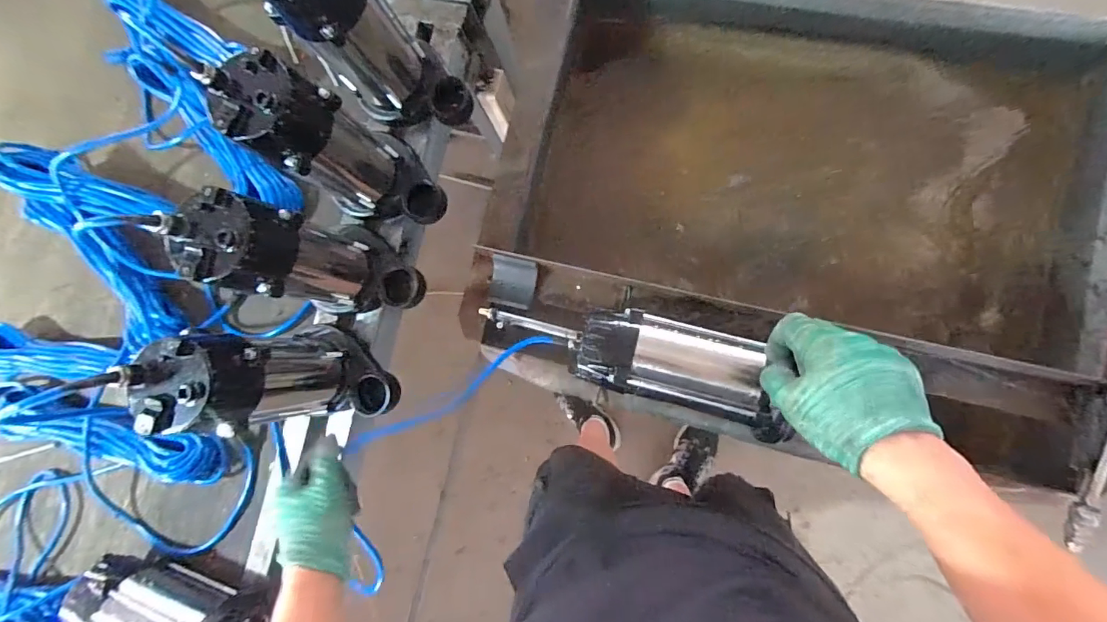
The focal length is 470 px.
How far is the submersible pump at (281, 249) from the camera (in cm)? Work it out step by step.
Opposite edges: (140, 219), (427, 289)
Actual size ≈ 33.6 cm
Size in the image = √((427 − 140)² + (289 − 219)²) = 295 px
Depth = focal length × actual size / size in the image = 470 × 33.6 / 295 = 53.5 cm
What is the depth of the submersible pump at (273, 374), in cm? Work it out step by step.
Opposite edges: (124, 392), (393, 375)
Actual size ≈ 30.2 cm
Size in the image = √((393 − 124)² + (392 − 375)²) = 270 px
Depth = focal length × actual size / size in the image = 470 × 30.2 / 270 = 52.6 cm
